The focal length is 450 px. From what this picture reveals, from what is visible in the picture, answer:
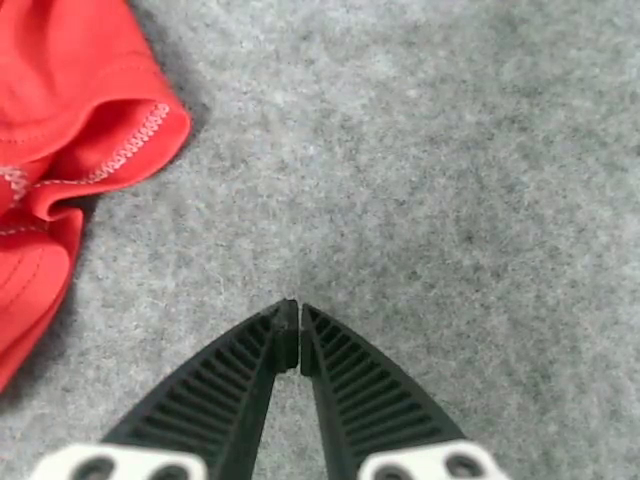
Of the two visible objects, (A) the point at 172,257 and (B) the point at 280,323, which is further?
(A) the point at 172,257

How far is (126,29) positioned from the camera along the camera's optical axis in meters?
0.14

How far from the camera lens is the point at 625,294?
132 mm

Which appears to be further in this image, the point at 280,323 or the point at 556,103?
the point at 556,103

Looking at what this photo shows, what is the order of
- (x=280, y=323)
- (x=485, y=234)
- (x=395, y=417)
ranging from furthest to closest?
(x=485, y=234) → (x=280, y=323) → (x=395, y=417)

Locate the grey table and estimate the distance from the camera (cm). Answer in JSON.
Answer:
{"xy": [450, 151], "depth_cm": 14.0}

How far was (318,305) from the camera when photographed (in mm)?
138

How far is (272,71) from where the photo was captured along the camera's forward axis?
146 mm

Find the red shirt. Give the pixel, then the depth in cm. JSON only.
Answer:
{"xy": [71, 99], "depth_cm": 13.9}

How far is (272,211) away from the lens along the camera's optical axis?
0.14 metres

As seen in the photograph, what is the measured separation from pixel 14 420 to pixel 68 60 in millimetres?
115

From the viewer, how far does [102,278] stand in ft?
0.47

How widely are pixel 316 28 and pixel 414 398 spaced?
11.7 centimetres

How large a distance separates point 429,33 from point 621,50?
5.9cm

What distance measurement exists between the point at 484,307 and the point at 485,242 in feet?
0.06

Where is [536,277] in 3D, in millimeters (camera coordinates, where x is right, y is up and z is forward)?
(61, -11, 135)

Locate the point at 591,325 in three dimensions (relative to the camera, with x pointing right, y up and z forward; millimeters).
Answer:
(76, -25, 132)

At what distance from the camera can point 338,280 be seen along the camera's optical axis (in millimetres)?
138

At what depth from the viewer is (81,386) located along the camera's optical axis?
141mm
